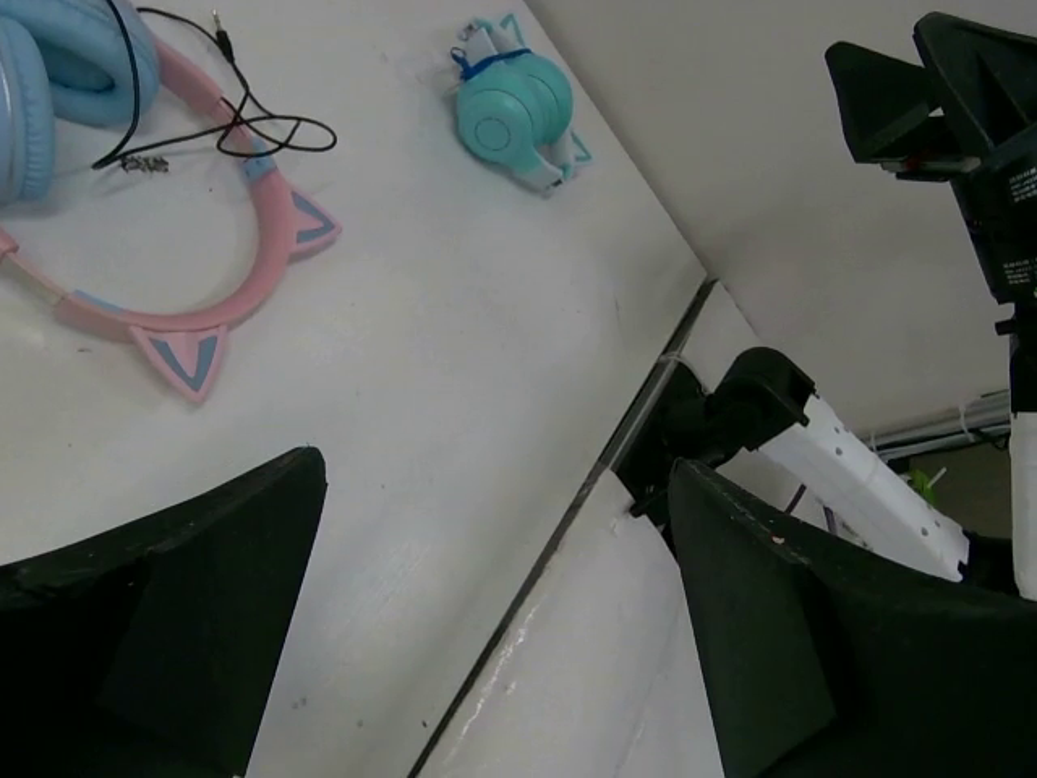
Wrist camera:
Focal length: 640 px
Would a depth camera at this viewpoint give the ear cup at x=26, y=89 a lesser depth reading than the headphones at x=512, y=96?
yes
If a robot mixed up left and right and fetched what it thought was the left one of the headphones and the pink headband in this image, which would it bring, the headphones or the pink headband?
the headphones
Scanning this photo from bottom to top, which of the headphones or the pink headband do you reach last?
the headphones
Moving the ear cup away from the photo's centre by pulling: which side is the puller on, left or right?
left
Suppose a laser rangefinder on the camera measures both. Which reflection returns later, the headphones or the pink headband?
the headphones
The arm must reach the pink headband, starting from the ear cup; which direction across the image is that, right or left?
right
